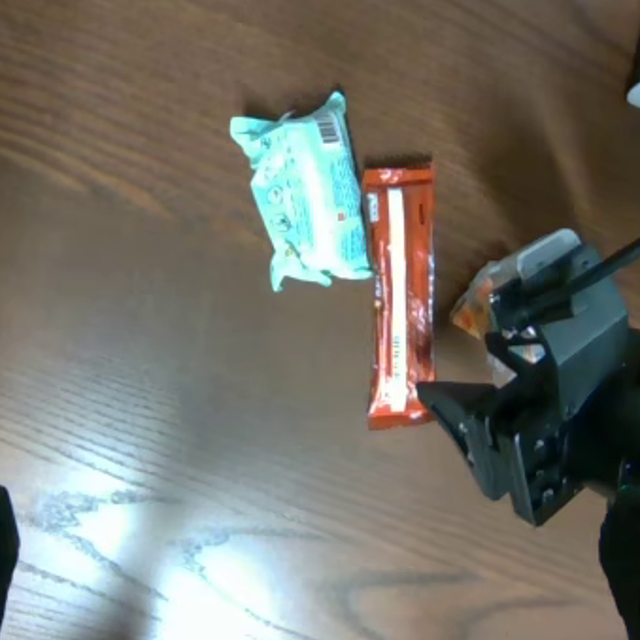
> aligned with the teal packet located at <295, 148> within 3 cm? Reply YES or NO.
YES
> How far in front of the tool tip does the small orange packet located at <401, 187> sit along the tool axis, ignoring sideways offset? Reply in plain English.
That'd be 33.3 cm.
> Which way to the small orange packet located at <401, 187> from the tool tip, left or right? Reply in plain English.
Right, judging by the image.
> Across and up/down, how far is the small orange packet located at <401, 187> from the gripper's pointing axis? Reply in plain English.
The gripper should go 6.4 cm right and 4.0 cm down.
